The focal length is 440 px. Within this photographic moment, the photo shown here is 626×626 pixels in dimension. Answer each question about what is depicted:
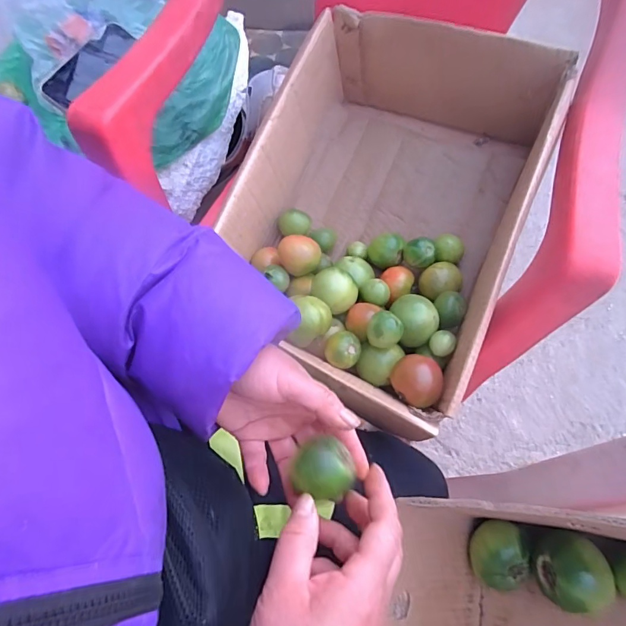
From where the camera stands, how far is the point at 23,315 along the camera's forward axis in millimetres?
171

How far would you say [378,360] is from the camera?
487 millimetres

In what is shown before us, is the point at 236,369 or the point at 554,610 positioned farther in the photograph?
the point at 554,610

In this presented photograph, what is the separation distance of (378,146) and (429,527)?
1.593 ft

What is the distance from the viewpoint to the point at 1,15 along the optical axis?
2.849 feet

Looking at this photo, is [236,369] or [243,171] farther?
[243,171]

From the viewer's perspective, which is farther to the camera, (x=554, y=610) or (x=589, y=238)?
(x=554, y=610)

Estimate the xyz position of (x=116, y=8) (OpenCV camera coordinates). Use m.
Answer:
(-0.304, -0.472, 0.687)

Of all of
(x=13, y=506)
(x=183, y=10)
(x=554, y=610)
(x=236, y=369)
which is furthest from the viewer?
(x=183, y=10)

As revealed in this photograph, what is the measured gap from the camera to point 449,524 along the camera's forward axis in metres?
0.436

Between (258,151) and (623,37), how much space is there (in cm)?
40.4

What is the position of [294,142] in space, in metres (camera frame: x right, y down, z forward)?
(-0.024, -0.221, 0.575)

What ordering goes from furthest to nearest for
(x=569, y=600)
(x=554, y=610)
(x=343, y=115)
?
(x=343, y=115)
(x=554, y=610)
(x=569, y=600)

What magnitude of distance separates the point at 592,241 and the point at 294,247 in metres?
0.312

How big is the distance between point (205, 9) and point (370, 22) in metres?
0.204

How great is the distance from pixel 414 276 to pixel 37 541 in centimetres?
49.2

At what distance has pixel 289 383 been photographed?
0.297 m

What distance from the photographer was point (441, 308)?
52.4cm

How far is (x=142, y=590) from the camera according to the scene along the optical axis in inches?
7.57

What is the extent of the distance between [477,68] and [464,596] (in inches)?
23.74

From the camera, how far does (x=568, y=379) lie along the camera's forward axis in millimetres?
1034

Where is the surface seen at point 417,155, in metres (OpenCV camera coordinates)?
(0.145, -0.218, 0.615)

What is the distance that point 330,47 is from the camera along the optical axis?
1.862 ft
